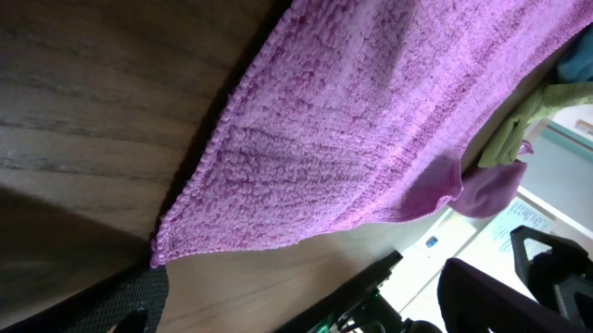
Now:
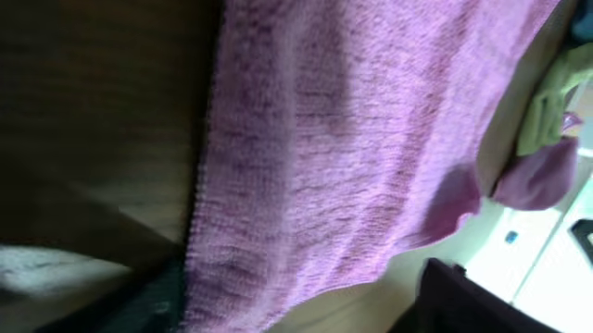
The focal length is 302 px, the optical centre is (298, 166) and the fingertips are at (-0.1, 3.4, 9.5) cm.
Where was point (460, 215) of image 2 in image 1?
[441, 197]
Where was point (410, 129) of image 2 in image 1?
[440, 101]
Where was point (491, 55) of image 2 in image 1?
[511, 63]
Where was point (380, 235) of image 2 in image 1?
[379, 193]
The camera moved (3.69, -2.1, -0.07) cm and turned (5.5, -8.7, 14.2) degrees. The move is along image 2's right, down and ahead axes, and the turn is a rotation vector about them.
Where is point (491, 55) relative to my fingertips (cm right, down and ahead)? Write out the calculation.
Same point in image 1: (511, 63)
Lens distortion: small
Corrected for the turn = (511, 63) rotated by (-5.5, 8.7, -14.2) degrees = (545, 26)
Shift in x = 545 - 491 = 54 px
Pixels from centre = 545 - 298 = 247 px
Depth = (focal length * move right - pixels from centre * move ahead) / shift = (302 * 3.69 - 247 * (-0.07)) / 54 = (1114.38 - (-17.29)) / 54 = 1131.67 / 54 = 21.0 cm
Right of the camera: about 13.6 cm
Down from the camera: about -7.8 cm
Offset = (right, down, depth) - fingertips = (13.6, -7.8, 21.0) - (-0.1, 3.4, 9.5) = (13.7, -11.2, 11.5) cm
If I closed now, would that point be between the fingertips? no
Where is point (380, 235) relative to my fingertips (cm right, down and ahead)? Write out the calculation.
Same point in image 1: (379, 193)
Lens distortion: small
Corrected for the turn = (379, 193) rotated by (-5.5, 8.7, -14.2) degrees = (440, 197)
Shift in x = 440 - 380 = 60 px
Pixels from centre = 440 - 298 = 142 px
Depth = (focal length * move right - pixels from centre * move ahead) / shift = (302 * 3.69 - 142 * (-0.07)) / 60 = (1114.38 - (-9.94)) / 60 = 1124.32 / 60 = 18.7 cm
Right of the camera = (x - centre x) * depth / focal length = (380 - 298) * 18.7 / 302 = 5.1 cm
Down from the camera = (y - centre y) * depth / focal length = (235 - 166) * 18.7 / 302 = 4.3 cm
Offset = (right, down, depth) - fingertips = (5.1, 4.3, 18.7) - (-0.1, 3.4, 9.5) = (5.2, 0.9, 9.2) cm
If I closed now, would that point be between the fingertips? no
